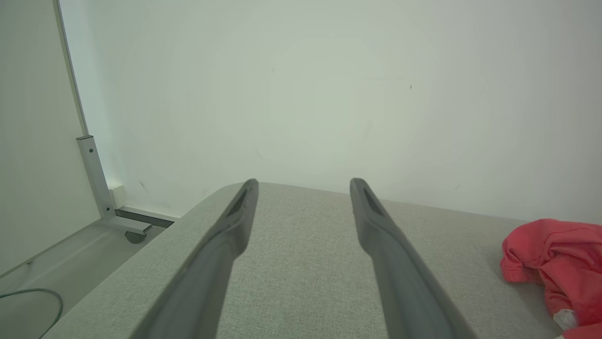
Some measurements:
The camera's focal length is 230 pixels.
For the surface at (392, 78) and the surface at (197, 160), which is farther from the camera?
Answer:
surface at (197, 160)
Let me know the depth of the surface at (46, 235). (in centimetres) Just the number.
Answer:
63.5
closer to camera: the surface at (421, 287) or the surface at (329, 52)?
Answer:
surface at (421, 287)
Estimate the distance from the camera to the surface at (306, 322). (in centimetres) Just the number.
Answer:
24.1
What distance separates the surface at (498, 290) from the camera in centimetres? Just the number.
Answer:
27.7
